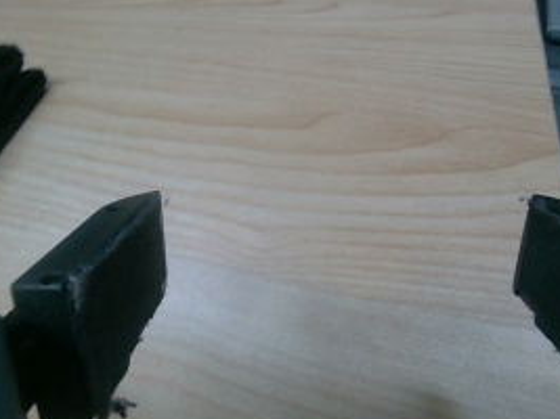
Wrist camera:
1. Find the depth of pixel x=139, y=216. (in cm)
About 9 cm
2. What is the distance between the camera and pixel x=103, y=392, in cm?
About 7 cm
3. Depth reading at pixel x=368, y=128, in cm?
About 19 cm
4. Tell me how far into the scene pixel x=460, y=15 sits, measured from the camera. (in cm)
About 24 cm
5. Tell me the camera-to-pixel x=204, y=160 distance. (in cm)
About 19 cm
